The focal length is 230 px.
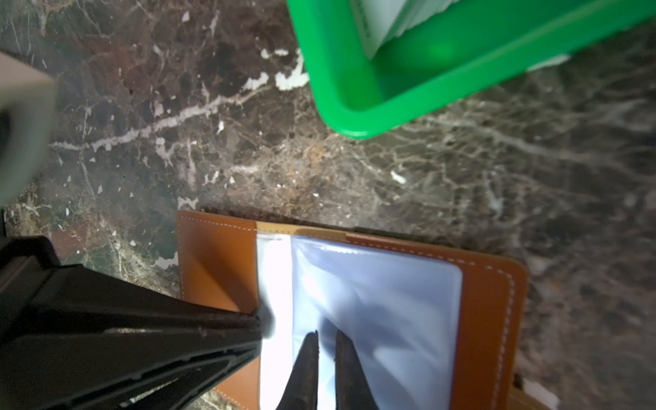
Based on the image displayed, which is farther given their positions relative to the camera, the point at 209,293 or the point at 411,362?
the point at 209,293

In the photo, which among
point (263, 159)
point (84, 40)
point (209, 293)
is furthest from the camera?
point (84, 40)

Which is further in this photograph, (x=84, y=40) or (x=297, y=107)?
(x=84, y=40)

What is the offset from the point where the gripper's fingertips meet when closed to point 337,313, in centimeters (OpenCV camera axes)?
(0.6, -1.1, 0.2)

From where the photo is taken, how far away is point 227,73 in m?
0.12

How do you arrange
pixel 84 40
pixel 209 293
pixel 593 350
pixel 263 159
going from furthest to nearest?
pixel 84 40 → pixel 209 293 → pixel 263 159 → pixel 593 350

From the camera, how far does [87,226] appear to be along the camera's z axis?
0.20 meters

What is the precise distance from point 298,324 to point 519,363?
8.3 cm

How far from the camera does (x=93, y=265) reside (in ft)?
0.67

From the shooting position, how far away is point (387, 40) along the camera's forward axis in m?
0.07

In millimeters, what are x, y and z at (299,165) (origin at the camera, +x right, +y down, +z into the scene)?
(-12, -20, 104)

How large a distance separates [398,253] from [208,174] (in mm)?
108

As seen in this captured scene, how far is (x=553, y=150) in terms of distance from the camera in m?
0.07

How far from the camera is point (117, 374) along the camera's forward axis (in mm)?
71

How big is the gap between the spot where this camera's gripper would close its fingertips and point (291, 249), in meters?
0.04

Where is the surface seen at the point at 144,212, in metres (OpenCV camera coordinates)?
(-0.126, -0.001, 0.160)

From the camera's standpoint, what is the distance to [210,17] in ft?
0.38

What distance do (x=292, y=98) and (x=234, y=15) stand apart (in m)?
0.05

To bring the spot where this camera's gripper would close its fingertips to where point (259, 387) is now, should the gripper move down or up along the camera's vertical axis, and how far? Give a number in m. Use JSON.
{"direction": "down", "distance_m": 0.037}

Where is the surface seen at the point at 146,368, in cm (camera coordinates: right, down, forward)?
(-6.0, 4.9, 7.7)

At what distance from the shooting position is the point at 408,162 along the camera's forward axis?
0.276 feet

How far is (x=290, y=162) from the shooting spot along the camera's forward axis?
0.10m

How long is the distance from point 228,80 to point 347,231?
0.09 m

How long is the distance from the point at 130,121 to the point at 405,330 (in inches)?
7.97

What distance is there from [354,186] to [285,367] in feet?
0.29

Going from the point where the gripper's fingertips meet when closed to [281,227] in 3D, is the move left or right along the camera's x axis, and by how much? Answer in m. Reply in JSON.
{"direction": "left", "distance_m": 0.019}

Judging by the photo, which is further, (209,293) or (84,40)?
(84,40)
